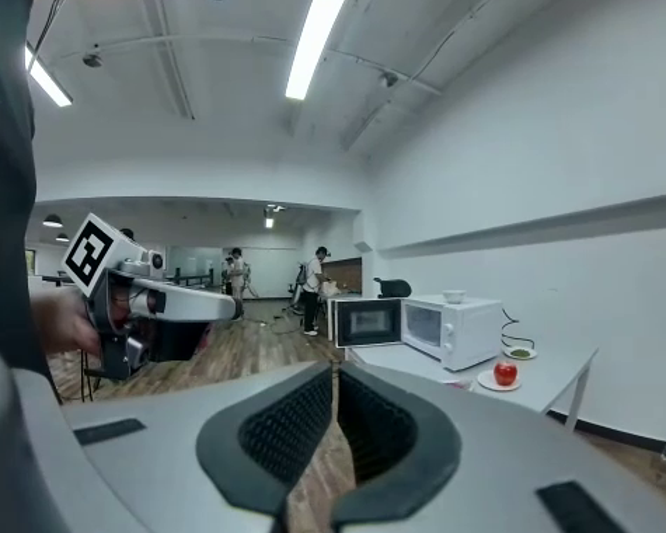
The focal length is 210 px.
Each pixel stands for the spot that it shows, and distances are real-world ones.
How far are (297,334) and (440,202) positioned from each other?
3.261 meters

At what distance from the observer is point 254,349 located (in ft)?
9.848

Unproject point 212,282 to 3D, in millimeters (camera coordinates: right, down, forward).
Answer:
(-3087, 430, 5038)

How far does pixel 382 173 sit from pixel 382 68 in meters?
1.589

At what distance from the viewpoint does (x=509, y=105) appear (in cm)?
111.4

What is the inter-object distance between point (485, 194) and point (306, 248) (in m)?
4.537

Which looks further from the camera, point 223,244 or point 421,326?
point 223,244

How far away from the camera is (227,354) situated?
9.037 ft

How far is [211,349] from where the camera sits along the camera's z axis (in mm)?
2837

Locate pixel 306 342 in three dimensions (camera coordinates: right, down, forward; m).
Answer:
(-0.440, 1.259, 3.383)

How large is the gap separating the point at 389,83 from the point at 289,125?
6.043ft

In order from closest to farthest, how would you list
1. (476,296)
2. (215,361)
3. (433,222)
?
1. (476,296)
2. (433,222)
3. (215,361)

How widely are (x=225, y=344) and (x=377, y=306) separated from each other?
3.035 meters

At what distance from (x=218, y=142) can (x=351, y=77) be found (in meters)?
2.046

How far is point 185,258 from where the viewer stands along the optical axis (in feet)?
15.787

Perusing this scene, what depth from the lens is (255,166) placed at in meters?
2.797

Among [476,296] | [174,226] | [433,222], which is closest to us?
[476,296]

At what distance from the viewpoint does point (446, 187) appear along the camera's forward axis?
6.184 ft

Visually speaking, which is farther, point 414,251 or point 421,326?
point 414,251

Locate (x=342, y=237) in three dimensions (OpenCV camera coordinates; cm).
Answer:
(21.3, -63.1, 459.9)

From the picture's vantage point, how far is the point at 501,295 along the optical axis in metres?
1.495

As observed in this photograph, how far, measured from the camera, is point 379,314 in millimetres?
1104
